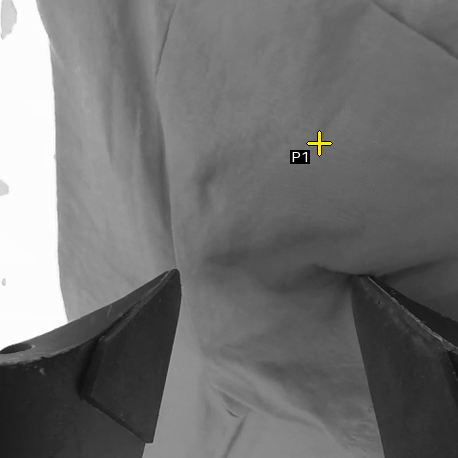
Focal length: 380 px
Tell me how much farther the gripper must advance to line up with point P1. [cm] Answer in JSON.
{"value_cm": 2.5}
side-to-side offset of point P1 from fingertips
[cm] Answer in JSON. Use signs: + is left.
{"left_cm": -1.9}
